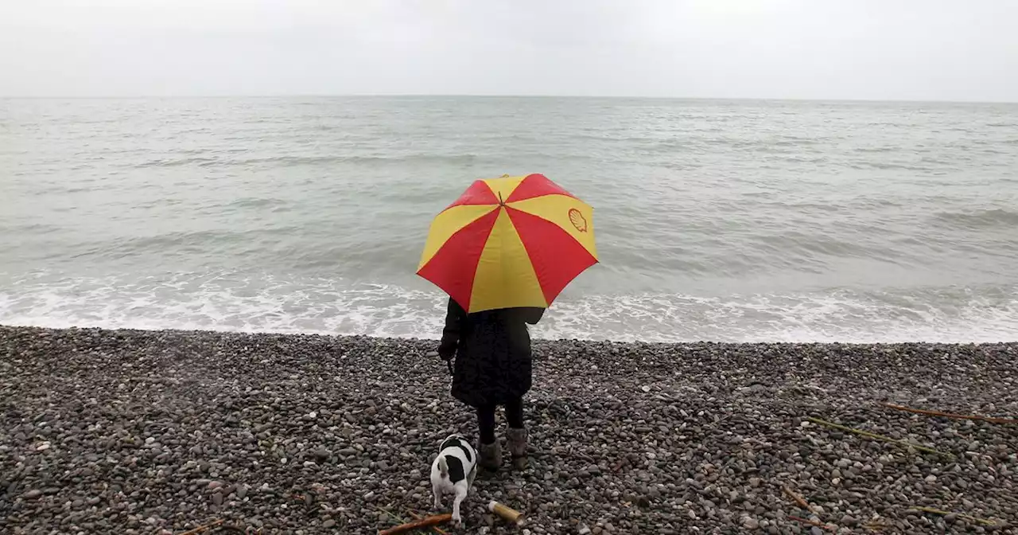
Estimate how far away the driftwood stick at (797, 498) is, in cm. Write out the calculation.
Edge pixels: (784, 484), (813, 512)
Real size: about 25.4 cm
Size in the image = sqrt((813 - 784)^2 + (512 - 484)^2) = 40 px
Focal length: about 580 px
Distance = focal length * real size / size in the image = 580 * 25.4 / 40 = 368.3 cm
